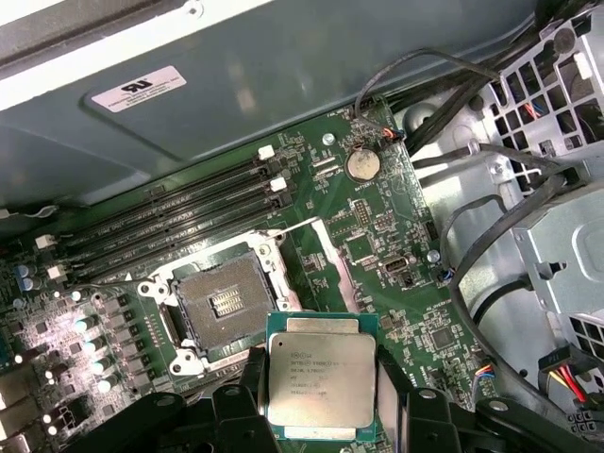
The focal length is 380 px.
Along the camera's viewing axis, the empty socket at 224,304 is 24.2 centimeters out.
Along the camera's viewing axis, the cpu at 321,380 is 14.9 centimeters out.
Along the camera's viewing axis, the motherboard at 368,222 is 24.2 centimeters out.
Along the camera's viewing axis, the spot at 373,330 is 15.6 centimeters out.
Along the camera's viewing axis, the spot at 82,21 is 9.2 centimeters out.
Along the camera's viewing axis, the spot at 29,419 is 23.7 centimeters out.
